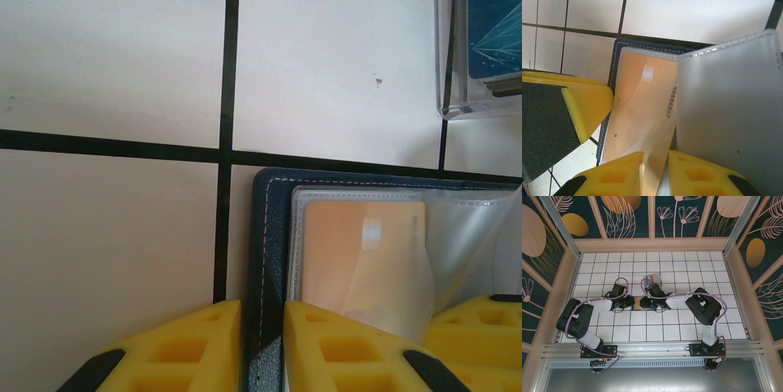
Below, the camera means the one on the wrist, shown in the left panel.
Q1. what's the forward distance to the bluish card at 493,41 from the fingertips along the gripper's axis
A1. 0.07 m

